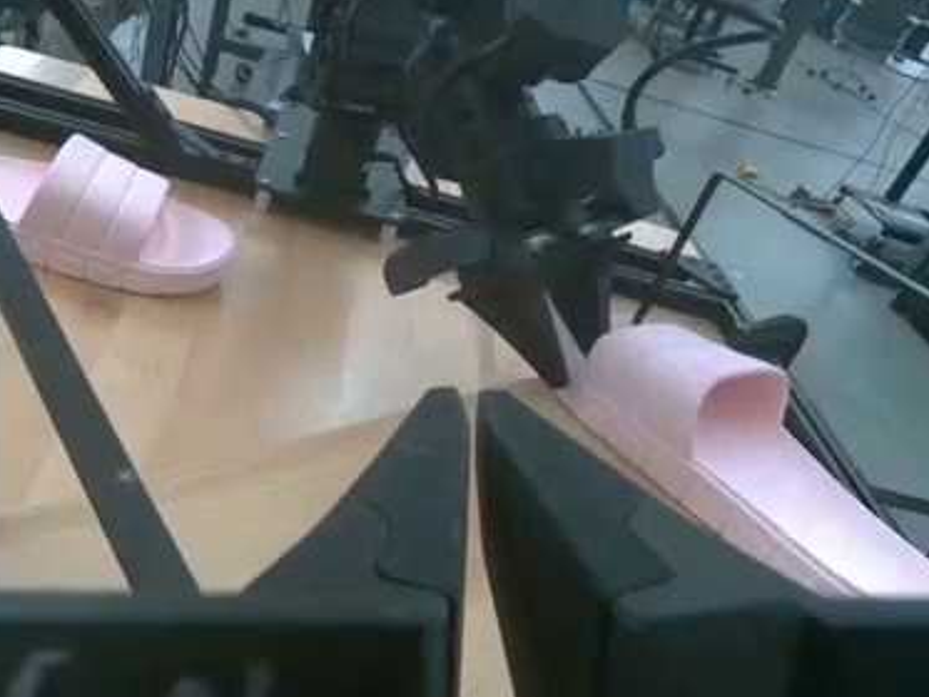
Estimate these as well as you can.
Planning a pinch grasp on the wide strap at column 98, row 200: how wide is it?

71 millimeters

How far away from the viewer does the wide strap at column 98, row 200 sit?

484 millimeters

